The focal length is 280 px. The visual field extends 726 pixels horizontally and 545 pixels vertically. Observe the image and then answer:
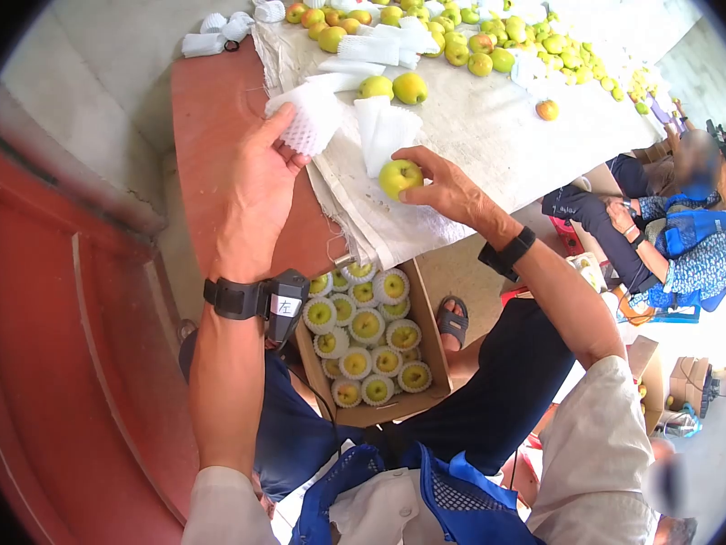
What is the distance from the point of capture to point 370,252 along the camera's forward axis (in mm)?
379

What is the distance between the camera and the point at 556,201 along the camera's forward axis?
689mm

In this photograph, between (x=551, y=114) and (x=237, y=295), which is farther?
(x=551, y=114)

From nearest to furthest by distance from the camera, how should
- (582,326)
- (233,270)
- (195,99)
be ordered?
(233,270), (582,326), (195,99)

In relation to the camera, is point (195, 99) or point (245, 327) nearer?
point (245, 327)

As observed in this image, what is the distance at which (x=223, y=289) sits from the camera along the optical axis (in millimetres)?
226

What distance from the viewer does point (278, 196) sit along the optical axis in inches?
10.19

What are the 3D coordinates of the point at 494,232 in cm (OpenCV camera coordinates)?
(16.2, -5.1, 31.4)

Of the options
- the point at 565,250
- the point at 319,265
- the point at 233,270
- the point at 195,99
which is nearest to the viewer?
the point at 233,270

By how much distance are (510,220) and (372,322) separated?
41.0cm

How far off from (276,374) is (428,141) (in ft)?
1.538

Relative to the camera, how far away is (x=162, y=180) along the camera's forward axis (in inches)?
32.62

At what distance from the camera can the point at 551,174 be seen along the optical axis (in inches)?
19.13

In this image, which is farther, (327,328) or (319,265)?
(327,328)

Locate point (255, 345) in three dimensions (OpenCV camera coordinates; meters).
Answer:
(-0.110, 0.073, 0.262)

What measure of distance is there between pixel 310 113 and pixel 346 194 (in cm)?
17.5

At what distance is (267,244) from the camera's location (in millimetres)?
248

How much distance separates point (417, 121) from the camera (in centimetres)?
33.8

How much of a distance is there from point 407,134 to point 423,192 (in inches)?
3.99

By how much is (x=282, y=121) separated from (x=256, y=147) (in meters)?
0.042

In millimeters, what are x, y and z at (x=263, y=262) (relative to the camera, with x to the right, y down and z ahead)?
(-94, -9, 250)

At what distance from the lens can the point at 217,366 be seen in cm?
23.6

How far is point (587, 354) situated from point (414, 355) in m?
0.468
